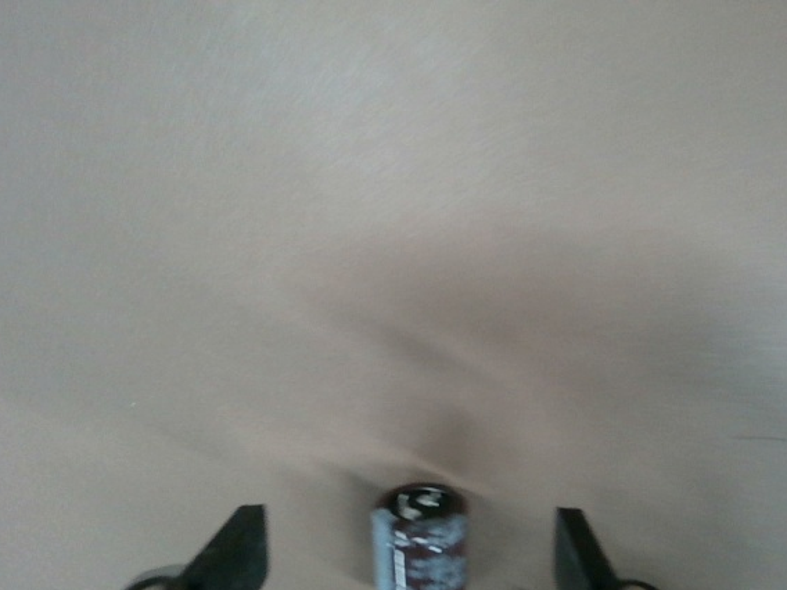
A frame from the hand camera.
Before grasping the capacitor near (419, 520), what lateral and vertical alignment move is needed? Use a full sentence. The in-plane displacement between the gripper axis and the capacitor amounts to 0.3cm right and 0.5cm up.
